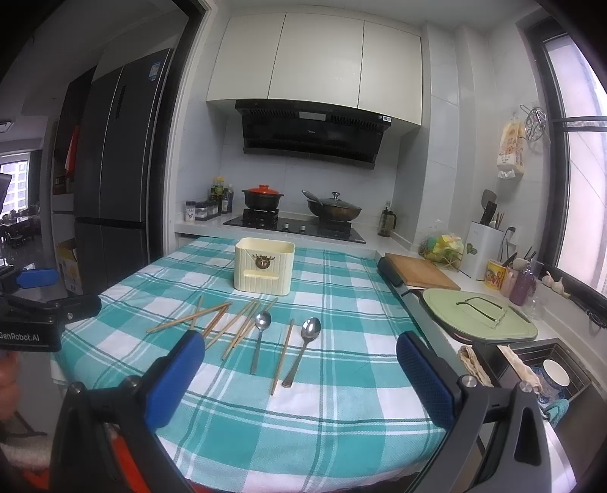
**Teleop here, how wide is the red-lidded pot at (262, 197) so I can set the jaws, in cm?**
Approximately 20.7 cm

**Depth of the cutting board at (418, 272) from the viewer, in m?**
Approximately 0.736 m

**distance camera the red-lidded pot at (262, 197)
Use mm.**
Approximately 1256 mm

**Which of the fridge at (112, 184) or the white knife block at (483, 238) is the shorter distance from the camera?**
The white knife block

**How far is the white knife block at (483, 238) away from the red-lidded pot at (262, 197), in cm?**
Approximately 114.1 cm

